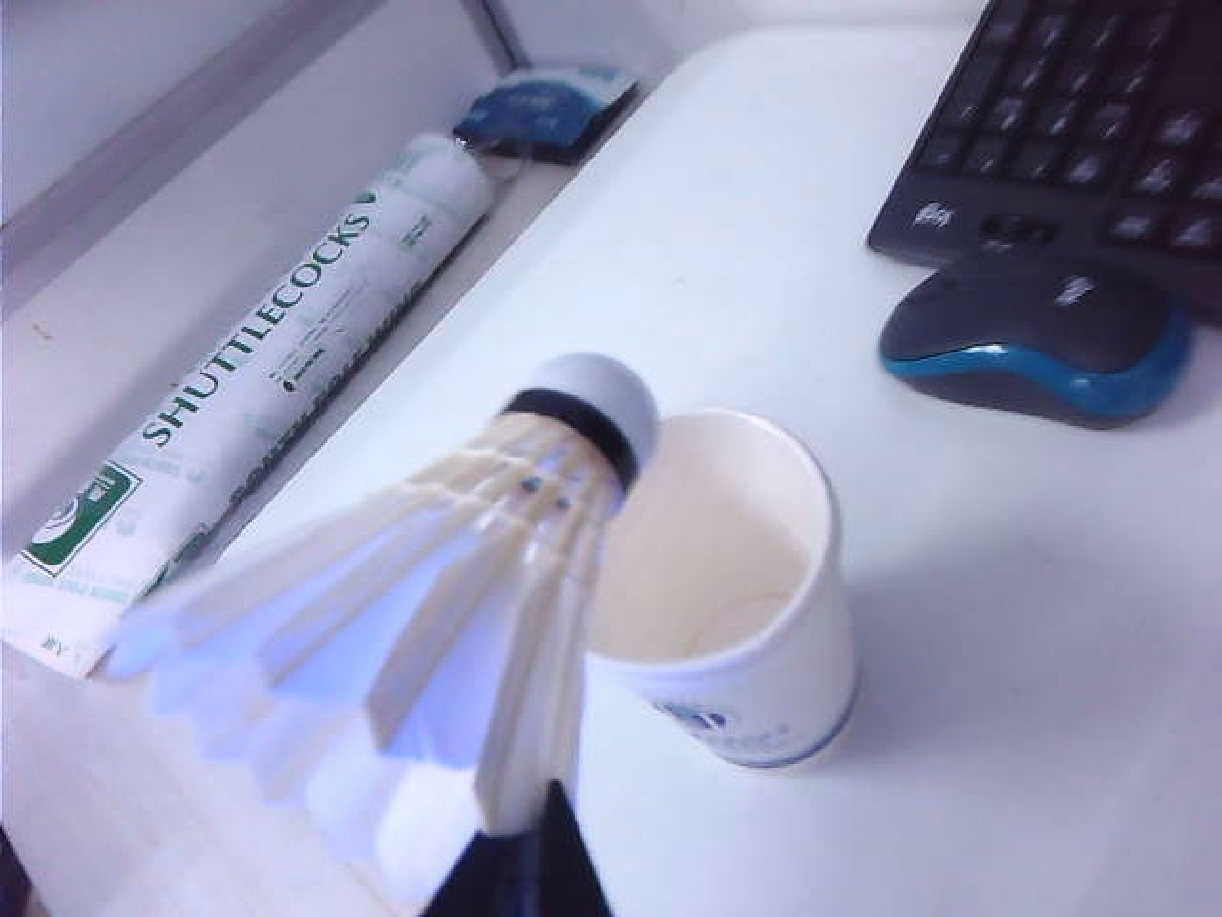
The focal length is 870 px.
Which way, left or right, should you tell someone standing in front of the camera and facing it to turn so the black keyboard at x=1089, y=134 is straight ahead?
left

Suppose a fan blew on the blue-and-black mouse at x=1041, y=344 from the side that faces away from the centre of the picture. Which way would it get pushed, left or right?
left

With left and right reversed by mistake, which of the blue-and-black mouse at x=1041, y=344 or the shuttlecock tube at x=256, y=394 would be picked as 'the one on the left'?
the blue-and-black mouse

